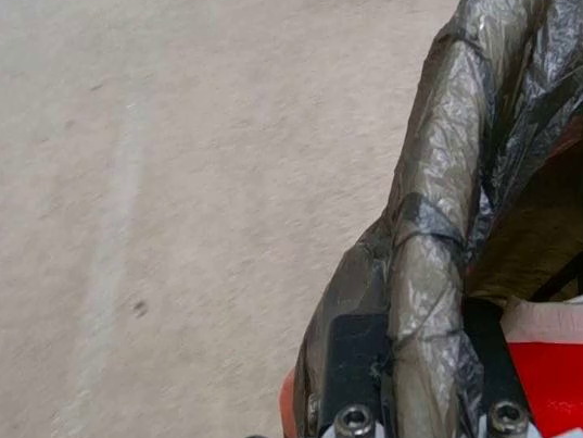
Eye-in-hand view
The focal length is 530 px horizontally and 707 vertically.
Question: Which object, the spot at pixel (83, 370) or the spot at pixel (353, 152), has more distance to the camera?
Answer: I'd go with the spot at pixel (353, 152).

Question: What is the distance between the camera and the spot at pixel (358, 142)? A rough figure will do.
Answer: I'd estimate 78 cm.

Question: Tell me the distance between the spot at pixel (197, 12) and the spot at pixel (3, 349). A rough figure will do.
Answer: approx 63 cm

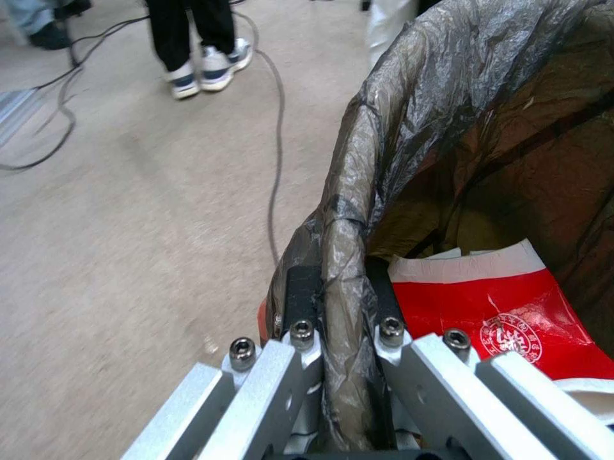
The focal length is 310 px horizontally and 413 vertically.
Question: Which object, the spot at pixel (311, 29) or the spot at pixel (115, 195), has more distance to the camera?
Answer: I'd go with the spot at pixel (311, 29).

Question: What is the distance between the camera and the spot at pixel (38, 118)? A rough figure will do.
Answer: I'd estimate 104 cm.

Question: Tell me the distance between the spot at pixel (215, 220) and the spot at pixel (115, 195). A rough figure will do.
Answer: approx 29 cm

